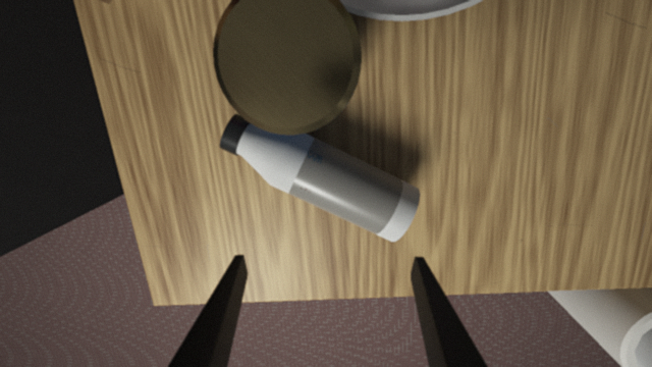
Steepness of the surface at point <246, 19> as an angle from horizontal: 0°
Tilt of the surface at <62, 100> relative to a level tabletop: 90°
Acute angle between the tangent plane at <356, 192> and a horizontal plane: 15°
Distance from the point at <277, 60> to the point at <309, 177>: 10 cm
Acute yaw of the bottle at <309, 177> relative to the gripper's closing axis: 25°
